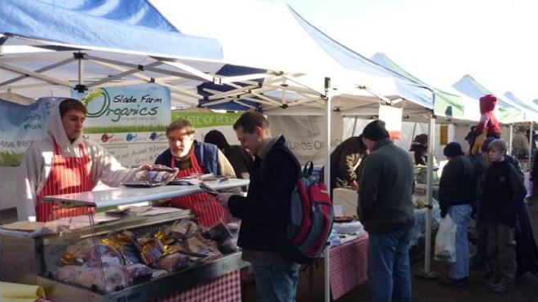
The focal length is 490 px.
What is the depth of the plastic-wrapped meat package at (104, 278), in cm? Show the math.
Edges: (79, 278), (128, 278)
True size ≈ 24.2 cm
Apparent size = 128 − 79 = 49 px
Distance from the camera = focal length × true size ÷ apparent size = 490 × 24.2 ÷ 49 = 242.0 cm
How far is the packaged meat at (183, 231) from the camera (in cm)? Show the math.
Edges: (169, 236), (195, 222)
True size ≈ 19.2 cm
Apparent size = √((195 − 169)² + (236 − 222)²) = 30 px
Distance from the camera = focal length × true size ÷ apparent size = 490 × 19.2 ÷ 30 = 313.6 cm
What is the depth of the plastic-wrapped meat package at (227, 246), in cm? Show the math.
Edges: (221, 252), (236, 243)
True size ≈ 12.3 cm
Apparent size = √((236 − 221)² + (252 − 243)²) = 17 px
Distance from the camera = focal length × true size ÷ apparent size = 490 × 12.3 ÷ 17 = 354.5 cm
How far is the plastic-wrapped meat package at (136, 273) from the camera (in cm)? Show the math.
Edges: (123, 271), (152, 271)
True size ≈ 15.6 cm
Apparent size = 152 − 123 = 29 px
Distance from the camera = focal length × true size ÷ apparent size = 490 × 15.6 ÷ 29 = 263.6 cm
